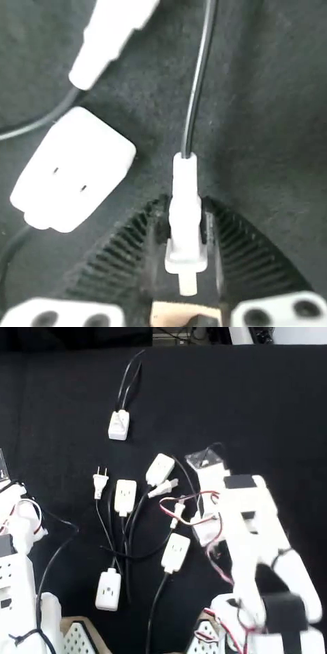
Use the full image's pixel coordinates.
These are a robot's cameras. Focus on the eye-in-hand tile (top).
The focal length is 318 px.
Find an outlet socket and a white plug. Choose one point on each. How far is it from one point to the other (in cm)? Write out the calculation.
Outlet socket: at (72, 172), depth ~ 11.7 cm
White plug: at (186, 179), depth ~ 11.8 cm
Offset in the image plane ~ 4.2 cm
Depth offset = 11.8 - 11.7 = 0.1 cm
Total distance = sqrt(offset in the image plane**2 + depth offset**2) = sqrt(4.2**2 + 0.1**2) = 4.2 cm
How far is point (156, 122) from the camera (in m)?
0.125
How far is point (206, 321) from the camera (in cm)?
19.9
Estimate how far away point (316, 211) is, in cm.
14.5
